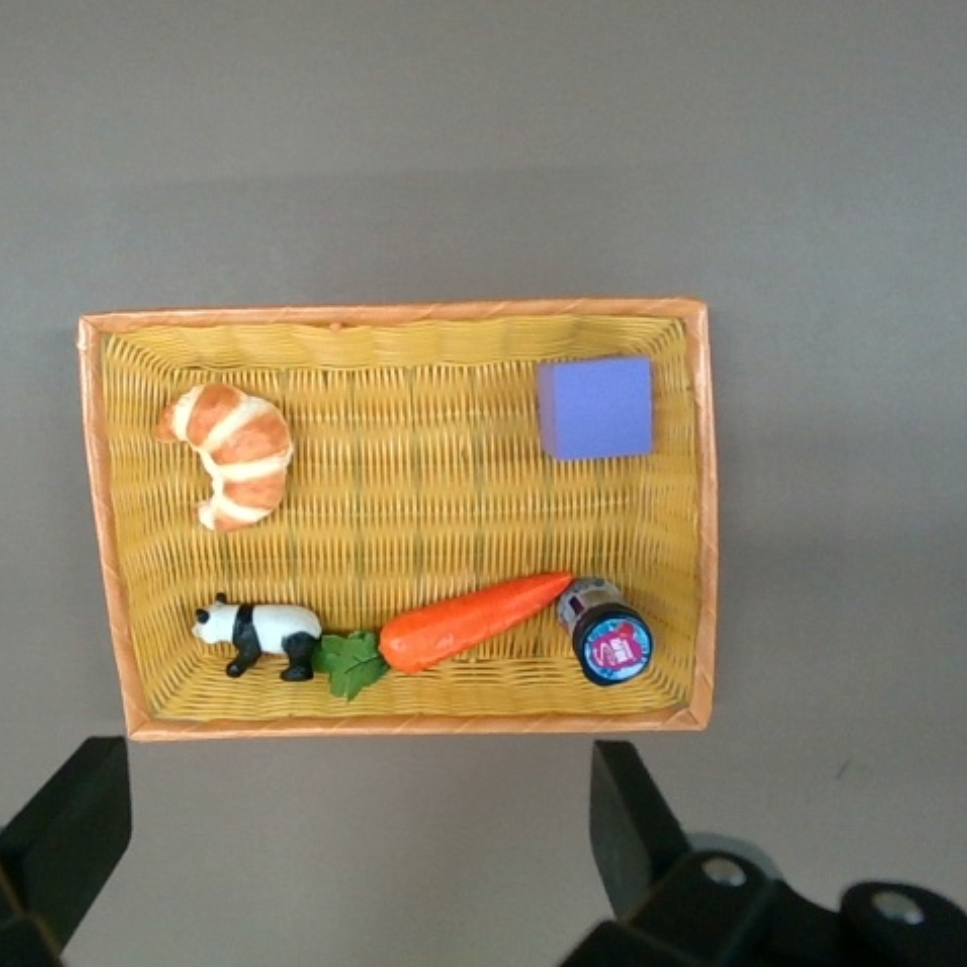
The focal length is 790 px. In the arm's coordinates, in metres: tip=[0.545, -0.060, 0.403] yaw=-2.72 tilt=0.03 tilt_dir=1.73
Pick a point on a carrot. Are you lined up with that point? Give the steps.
Carrot: pixel (427, 634)
Where the gripper would land: (399, 513)
Offset right in the picture ≈ 0.019 m
Offset up in the picture ≈ -0.081 m
Picture right, in the arm's axes = (cos(yaw), sin(yaw)) = (cos(-2.72), sin(-2.72)) = (-0.912, -0.409)
Picture up, in the arm's axes = (-sin(yaw), cos(yaw)) = (0.409, -0.912)
Move = offset right × picture right + offset up × picture up = 0.019 × (-0.912, -0.409) + (-0.081) × (0.409, -0.912) = (-0.050, 0.066) m
Target = tip + move = (0.545, -0.060) + (-0.050, 0.066) = (0.495, 0.006) m
Distance to move = √((-0.050)² + 0.066²) = 0.083 m
Lined up (within 0.02 m)? 0.083 ≥ 0.02, so no
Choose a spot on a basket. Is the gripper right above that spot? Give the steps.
Basket: pixel (427, 496)
Where the gripper would land: (399, 513)
Offset right in the picture ≈ 0.021 m
Offset up in the picture ≈ 0.011 m
Picture right, in the arm's axes = (cos(yaw), sin(yaw)) = (cos(-2.72), sin(-2.72)) = (-0.912, -0.409)
Picture up, in the arm's axes = (-sin(yaw), cos(yaw)) = (0.409, -0.912)
Move = offset right × picture right + offset up × picture up = 0.021 × (-0.912, -0.409) + 0.011 × (0.409, -0.912) = (-0.015, -0.019) m
Target = tip + move = (0.545, -0.060) + (-0.015, -0.019) = (0.530, -0.079) m
Distance to move = √((-0.015)² + (-0.019)²) = 0.024 m
Lined up (within 0.02 m)? 0.024 ≥ 0.02, so no
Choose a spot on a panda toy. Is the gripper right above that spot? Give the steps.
Panda toy: pixel (266, 628)
Where the gripper would land: (399, 513)
Offset right in the picture ≈ -0.094 m
Offset up in the picture ≈ -0.075 m
Picture right, in the arm's axes = (cos(yaw), sin(yaw)) = (cos(-2.72), sin(-2.72)) = (-0.912, -0.409)
Picture up, in the arm's axes = (-sin(yaw), cos(yaw)) = (0.409, -0.912)
Move = offset right × picture right + offset up × picture up = -0.094 × (-0.912, -0.409) + (-0.075) × (0.409, -0.912) = (0.055, 0.107) m
Target = tip + move = (0.545, -0.060) + (0.055, 0.107) = (0.600, 0.047) m
Distance to move = √(0.055² + 0.107²) = 0.120 m
Lined up (within 0.02 m)? 0.120 ≥ 0.02, so no
